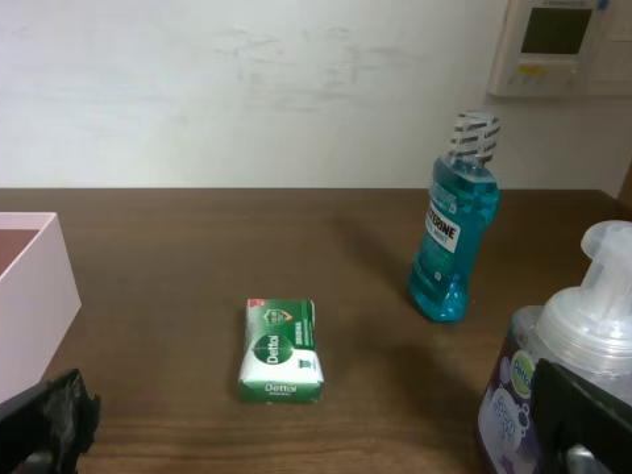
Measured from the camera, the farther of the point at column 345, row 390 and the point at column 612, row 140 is the point at column 612, row 140.
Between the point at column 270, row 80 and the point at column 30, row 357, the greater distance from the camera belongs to the point at column 270, row 80.
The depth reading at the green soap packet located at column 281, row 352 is 12 in.
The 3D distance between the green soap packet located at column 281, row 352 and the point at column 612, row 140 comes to 26 in.
